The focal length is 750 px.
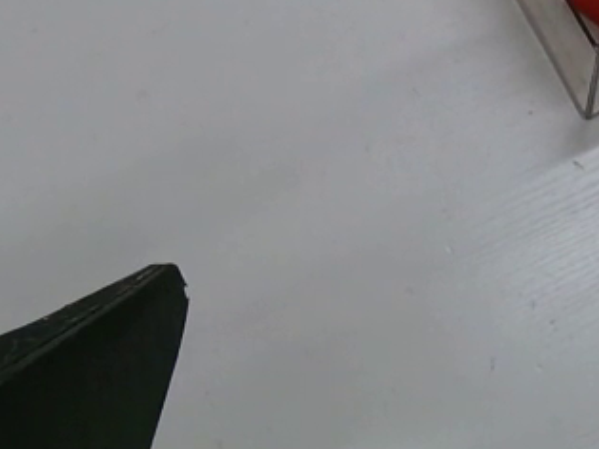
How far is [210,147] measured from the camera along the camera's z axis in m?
0.357

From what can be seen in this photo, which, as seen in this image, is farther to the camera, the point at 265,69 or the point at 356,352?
the point at 265,69

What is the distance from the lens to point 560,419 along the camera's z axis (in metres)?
0.279

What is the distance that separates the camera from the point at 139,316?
137 mm

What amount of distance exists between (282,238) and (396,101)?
0.264ft

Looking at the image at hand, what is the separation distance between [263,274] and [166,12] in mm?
149

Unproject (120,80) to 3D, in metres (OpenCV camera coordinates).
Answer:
(-0.086, -0.071, 0.381)

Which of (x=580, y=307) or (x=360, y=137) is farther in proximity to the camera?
(x=360, y=137)

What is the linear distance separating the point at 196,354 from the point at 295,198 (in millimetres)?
79

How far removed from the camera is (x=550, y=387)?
0.283 metres

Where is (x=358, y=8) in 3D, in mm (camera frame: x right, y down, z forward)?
(29, -104, 357)

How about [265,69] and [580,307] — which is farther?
[265,69]

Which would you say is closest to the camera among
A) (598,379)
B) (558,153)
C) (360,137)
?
(598,379)

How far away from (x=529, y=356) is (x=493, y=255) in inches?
1.74

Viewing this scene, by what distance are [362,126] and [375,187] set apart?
30 millimetres

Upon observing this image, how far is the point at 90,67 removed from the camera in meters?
0.388

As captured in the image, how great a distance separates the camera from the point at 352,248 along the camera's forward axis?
1.059ft

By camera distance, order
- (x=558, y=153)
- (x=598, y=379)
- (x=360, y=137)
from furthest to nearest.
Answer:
(x=360, y=137) > (x=558, y=153) > (x=598, y=379)

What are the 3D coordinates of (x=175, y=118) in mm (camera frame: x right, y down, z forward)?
(-57, -50, 366)

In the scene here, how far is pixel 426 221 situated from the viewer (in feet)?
1.040

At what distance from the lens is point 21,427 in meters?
0.102

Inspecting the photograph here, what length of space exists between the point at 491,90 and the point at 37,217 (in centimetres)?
21.8

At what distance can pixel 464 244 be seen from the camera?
0.309 metres
